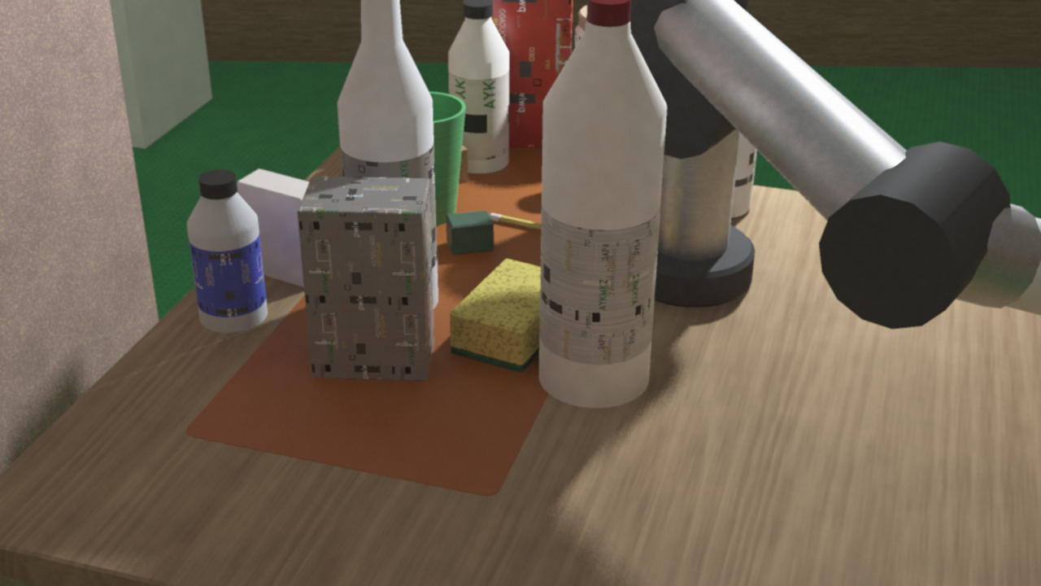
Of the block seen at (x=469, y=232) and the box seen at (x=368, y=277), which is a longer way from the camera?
the block
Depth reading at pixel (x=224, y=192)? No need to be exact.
107cm
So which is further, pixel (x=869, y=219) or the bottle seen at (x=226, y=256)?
the bottle seen at (x=226, y=256)
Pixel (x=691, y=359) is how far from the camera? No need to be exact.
109cm
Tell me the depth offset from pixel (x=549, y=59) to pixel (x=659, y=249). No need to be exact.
-22cm
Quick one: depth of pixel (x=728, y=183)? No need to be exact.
114cm
